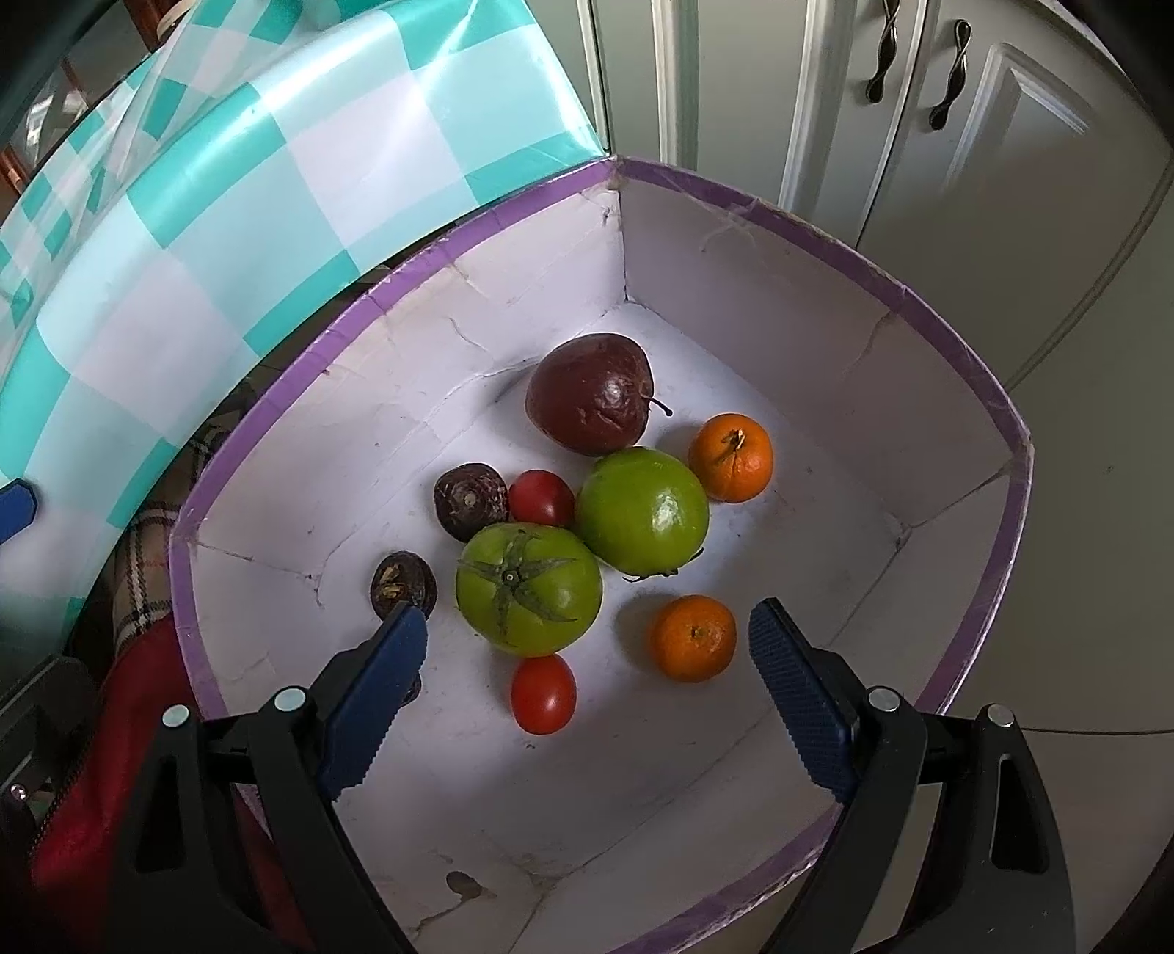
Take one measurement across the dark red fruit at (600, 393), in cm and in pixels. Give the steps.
True size ≈ 6.4 cm
Opposite edges: (526, 412), (653, 380)
Apparent size = √((653 - 526)² + (412 - 380)²) = 131 px
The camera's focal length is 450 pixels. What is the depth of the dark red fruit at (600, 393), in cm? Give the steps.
Depth = focal length × true size / apparent size = 450 × 6.4 / 131 = 22.0 cm
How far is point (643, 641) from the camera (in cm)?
21.6
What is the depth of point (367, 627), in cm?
23.0
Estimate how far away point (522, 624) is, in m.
0.174
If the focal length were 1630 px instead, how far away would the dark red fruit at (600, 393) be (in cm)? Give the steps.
Depth = focal length × true size / apparent size = 1630 × 6.4 / 131 = 79.6 cm
